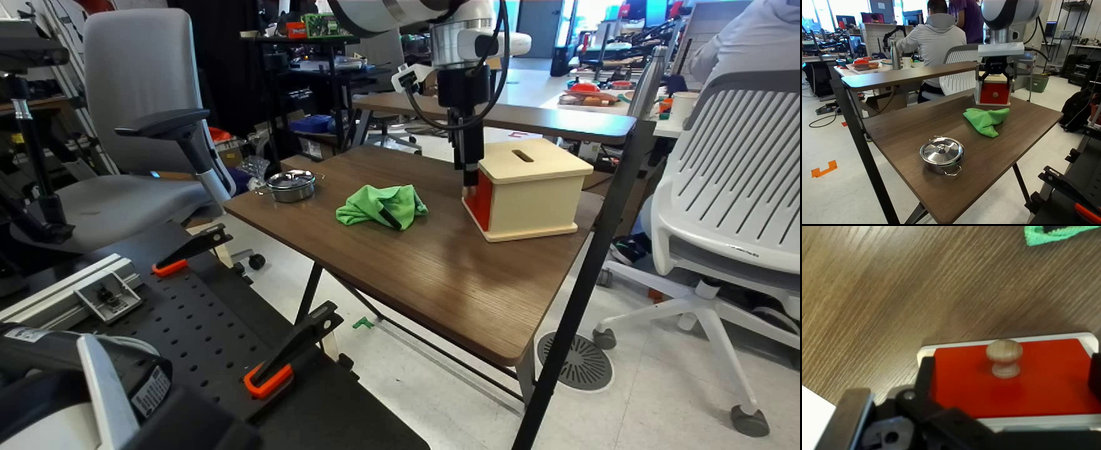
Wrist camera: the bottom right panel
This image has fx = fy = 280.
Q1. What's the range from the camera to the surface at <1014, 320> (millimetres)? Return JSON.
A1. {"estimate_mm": 236}

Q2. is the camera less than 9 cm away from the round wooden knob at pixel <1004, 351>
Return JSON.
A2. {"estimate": false}

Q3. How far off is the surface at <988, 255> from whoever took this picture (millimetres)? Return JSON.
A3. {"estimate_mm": 220}

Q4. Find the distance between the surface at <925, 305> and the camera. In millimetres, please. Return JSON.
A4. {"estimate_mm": 246}

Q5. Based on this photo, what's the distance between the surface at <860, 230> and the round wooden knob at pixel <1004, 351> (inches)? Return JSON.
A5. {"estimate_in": 5.9}

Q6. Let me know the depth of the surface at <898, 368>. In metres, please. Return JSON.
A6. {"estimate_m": 0.275}

